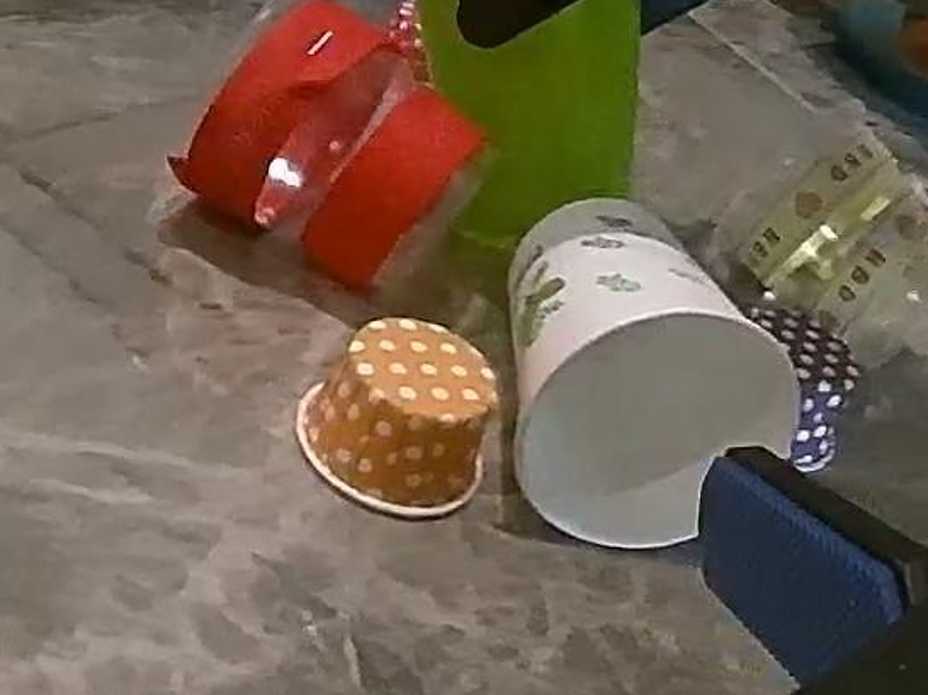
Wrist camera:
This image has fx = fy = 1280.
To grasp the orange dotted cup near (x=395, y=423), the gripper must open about 0.042 m.
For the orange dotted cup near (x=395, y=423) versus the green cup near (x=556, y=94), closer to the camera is the orange dotted cup.
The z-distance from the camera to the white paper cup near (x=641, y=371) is 0.283 m.
